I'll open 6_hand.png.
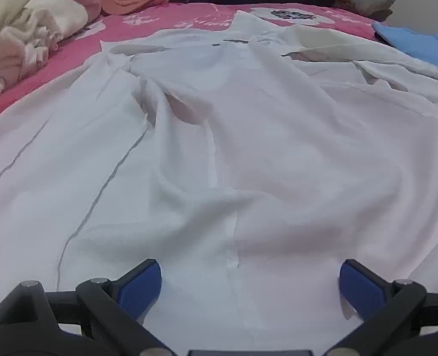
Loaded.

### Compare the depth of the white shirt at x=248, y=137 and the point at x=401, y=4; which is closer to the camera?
white shirt at x=248, y=137

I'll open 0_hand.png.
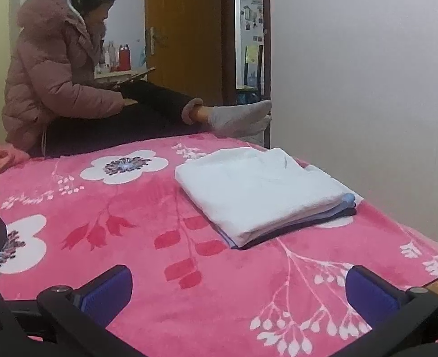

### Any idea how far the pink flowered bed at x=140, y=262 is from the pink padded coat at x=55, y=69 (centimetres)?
74.8

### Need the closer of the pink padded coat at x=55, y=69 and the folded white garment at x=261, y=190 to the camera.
folded white garment

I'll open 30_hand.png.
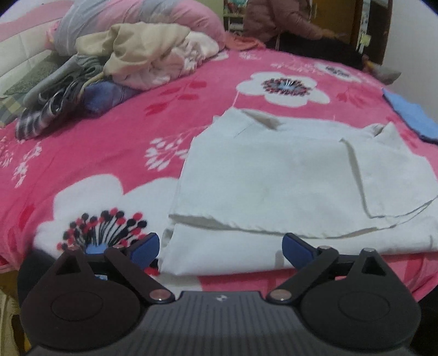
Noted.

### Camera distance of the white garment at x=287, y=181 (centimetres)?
21.7

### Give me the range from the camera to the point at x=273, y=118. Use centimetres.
29.3

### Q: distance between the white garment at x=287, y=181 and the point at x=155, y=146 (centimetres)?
19.4

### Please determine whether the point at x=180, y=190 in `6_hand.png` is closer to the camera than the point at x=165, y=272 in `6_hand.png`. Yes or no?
No.

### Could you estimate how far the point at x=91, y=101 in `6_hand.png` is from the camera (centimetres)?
29.6

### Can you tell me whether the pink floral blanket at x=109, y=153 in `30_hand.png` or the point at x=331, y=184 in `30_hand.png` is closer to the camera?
point at x=331, y=184 in `30_hand.png`

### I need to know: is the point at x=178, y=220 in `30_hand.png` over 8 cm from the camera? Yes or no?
Yes.

